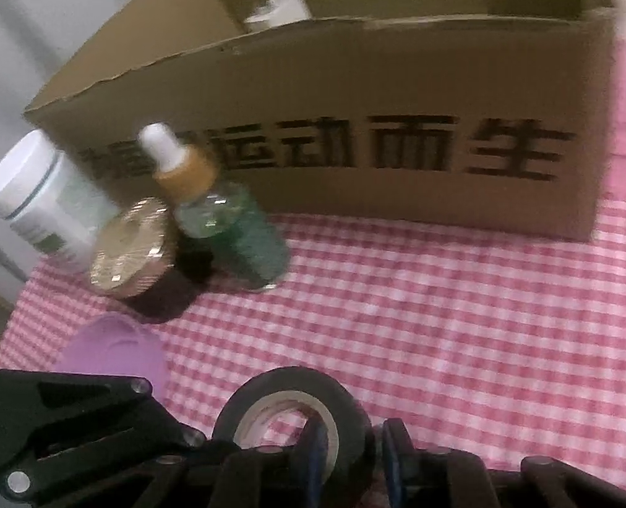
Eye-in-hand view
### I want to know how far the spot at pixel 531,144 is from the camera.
13.6 centimetres.

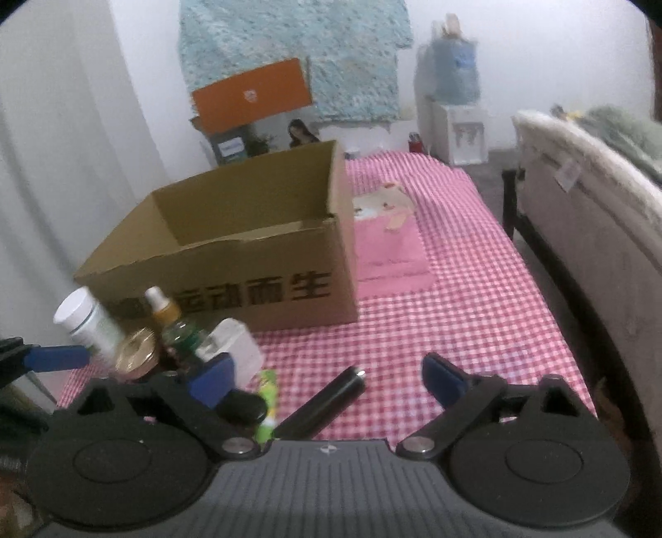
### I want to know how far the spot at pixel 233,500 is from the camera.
4.1 centimetres.

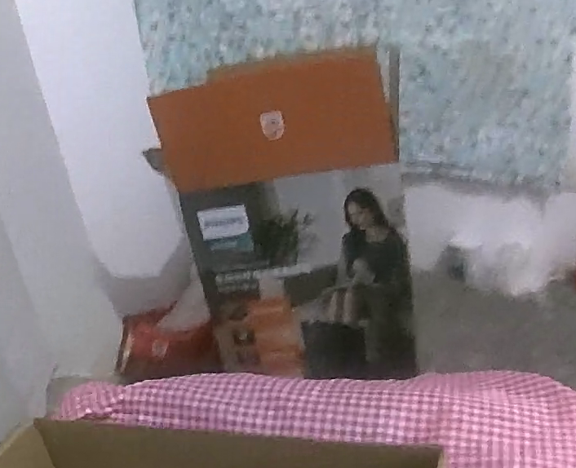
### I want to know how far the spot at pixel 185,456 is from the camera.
38.3 centimetres.

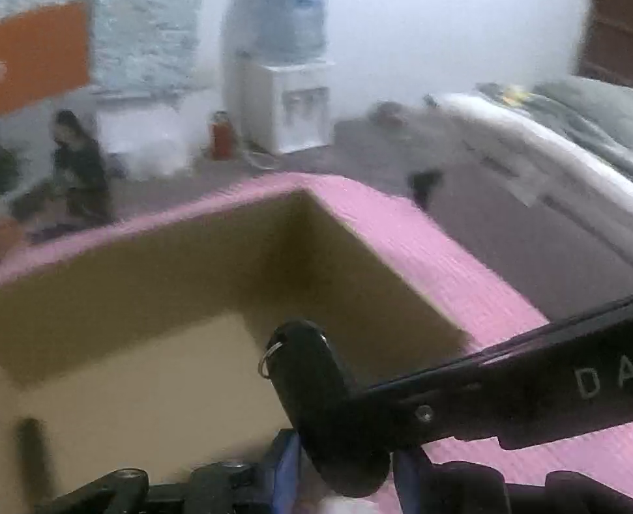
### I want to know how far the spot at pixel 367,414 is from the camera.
12.4 centimetres.

